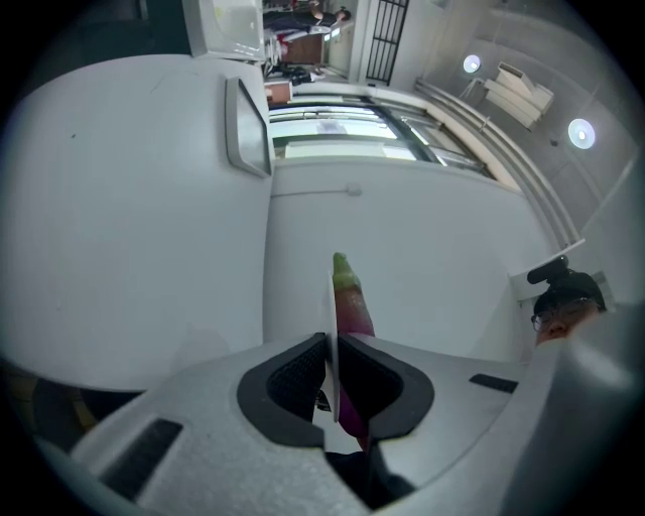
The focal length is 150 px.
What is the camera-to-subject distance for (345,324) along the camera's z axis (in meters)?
0.112

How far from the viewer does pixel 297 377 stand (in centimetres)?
6.9

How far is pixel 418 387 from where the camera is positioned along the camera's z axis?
4.2 cm

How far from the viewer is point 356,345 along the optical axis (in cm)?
8.3

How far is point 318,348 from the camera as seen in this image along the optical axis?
3.49 inches

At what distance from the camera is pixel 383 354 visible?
71 millimetres

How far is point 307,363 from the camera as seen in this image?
77 mm

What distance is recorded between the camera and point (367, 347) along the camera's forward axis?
3.14 inches

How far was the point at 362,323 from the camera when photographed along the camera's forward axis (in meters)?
0.113
